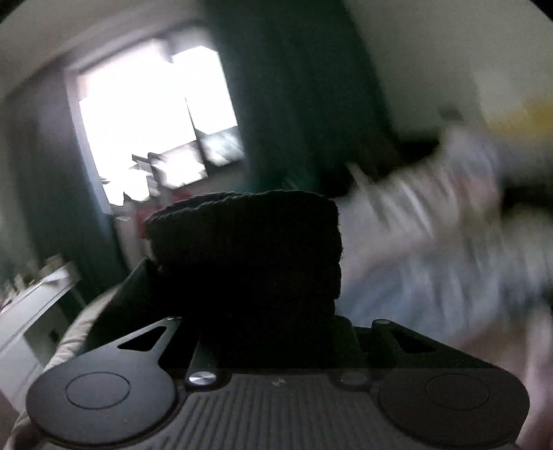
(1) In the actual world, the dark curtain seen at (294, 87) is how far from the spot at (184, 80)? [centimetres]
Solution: About 87.9 centimetres apart.
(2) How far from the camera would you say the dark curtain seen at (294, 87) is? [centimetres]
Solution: Around 159.4 centimetres.
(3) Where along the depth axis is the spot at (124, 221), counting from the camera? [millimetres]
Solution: I'd estimate 1201 millimetres.
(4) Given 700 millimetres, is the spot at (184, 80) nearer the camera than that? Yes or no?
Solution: no
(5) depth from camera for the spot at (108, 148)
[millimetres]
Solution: 1682 millimetres.
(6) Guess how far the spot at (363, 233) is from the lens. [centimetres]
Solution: Its depth is about 59.8 centimetres.
